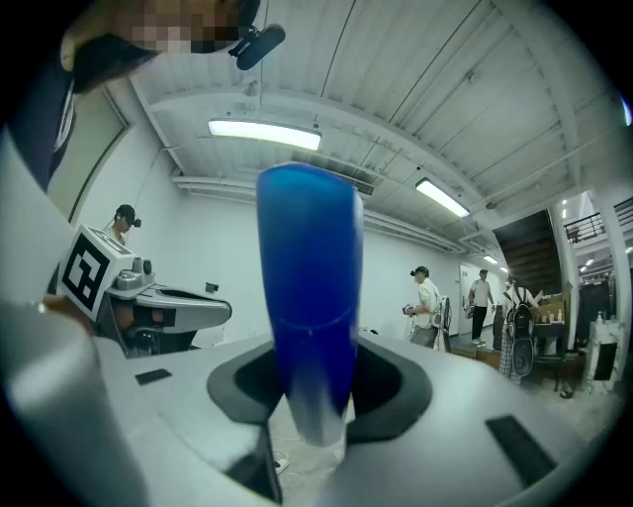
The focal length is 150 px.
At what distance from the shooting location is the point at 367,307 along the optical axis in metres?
2.642

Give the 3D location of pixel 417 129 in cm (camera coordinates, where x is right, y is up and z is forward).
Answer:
(110.8, 138.9, 118.4)

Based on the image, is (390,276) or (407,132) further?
(390,276)

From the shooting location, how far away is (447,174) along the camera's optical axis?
161.0 cm

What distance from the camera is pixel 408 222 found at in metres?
3.030

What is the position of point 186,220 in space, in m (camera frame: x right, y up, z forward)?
(-2.491, 0.634, 2.241)

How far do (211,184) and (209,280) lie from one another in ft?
5.334

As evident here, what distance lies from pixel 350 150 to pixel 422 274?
1945 millimetres

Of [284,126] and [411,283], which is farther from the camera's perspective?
[411,283]

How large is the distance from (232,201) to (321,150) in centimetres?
188.2

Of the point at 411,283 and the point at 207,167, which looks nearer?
the point at 207,167

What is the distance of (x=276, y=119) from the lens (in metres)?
1.345

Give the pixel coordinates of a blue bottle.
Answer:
(308, 287)

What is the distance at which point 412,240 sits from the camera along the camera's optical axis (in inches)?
117.09

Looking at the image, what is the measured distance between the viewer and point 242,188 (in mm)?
2166

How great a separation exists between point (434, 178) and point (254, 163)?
276.1 cm

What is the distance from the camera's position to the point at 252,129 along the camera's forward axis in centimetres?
120.2

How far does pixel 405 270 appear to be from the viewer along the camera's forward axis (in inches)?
117.55
